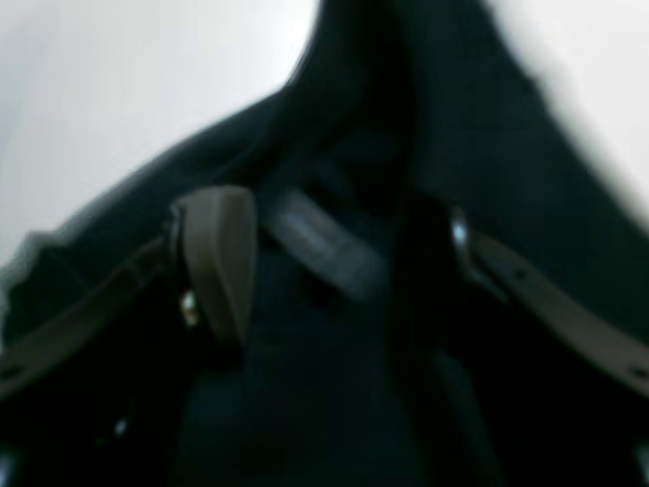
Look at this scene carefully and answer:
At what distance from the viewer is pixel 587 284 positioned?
162 mm

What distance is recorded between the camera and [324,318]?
5.82 inches

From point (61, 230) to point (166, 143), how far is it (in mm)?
62

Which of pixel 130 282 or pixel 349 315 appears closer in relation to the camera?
pixel 130 282

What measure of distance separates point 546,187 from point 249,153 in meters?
0.134

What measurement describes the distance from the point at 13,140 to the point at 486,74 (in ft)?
0.748

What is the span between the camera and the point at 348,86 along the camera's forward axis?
16.1cm

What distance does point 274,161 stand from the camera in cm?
15.7

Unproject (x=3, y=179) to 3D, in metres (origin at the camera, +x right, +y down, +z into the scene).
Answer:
(-0.152, -0.030, 0.176)

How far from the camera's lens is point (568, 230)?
0.165 meters

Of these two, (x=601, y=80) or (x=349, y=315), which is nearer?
(x=349, y=315)

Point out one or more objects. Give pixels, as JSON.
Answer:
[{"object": "grey band", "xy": [322, 250]}]

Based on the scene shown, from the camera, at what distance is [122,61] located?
186mm

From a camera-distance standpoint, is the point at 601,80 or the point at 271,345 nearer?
the point at 271,345

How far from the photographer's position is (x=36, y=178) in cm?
17.7

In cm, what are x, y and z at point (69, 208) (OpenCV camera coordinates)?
(-12.0, -1.6, 17.6)

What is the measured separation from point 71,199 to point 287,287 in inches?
4.54

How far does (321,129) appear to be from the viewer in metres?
0.159
